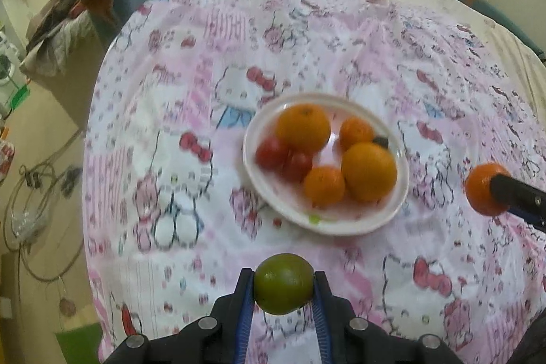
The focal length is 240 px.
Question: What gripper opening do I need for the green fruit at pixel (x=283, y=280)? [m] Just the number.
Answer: 0.028

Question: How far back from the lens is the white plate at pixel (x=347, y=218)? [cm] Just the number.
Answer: 25.2

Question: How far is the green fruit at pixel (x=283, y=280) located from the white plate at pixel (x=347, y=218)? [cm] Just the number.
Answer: 16.3

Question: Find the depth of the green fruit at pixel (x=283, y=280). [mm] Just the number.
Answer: 106

